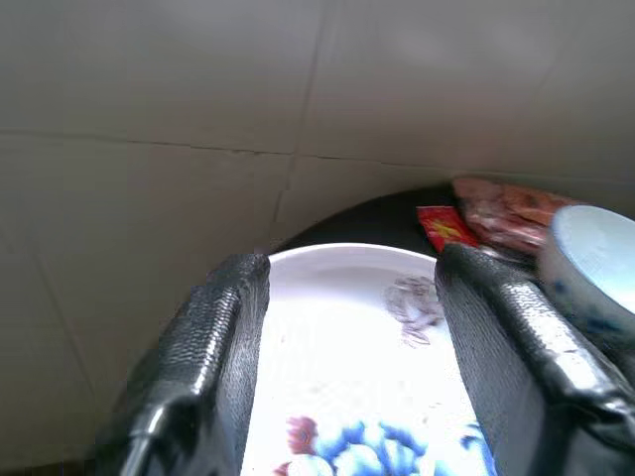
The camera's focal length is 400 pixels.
At what distance from the camera does point (x=200, y=133) appear (millimeters)? Tell me briefly.
It's about 273 mm away.
Guess how far point (x=349, y=247) is from the lens. [millimeters] Tell me briefly.
It's roughly 207 mm from the lens.
Is point (x=82, y=363) farther from the camera than point (x=566, y=297)? Reply YES or NO.
YES
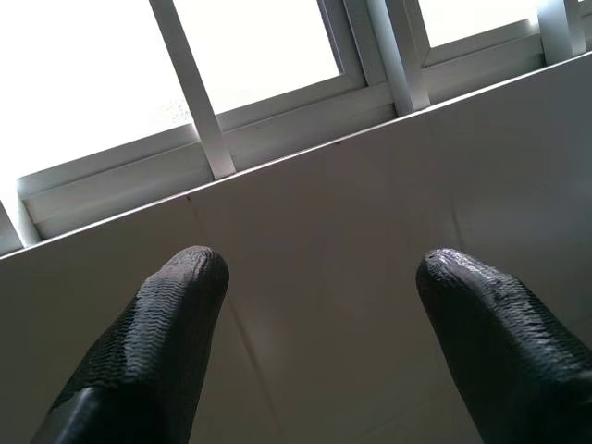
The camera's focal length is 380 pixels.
At what distance from the camera does point (x=470, y=117) appear (millimeters)? Tell me briefly.
It's about 301 mm away.
Guess how far point (x=548, y=18) is from the lens. [millimeters] Tell me briefly.
It's roughly 394 mm from the lens.
Is point (x=262, y=174) farther from the camera than point (x=527, y=341)? Reply YES or NO.
YES
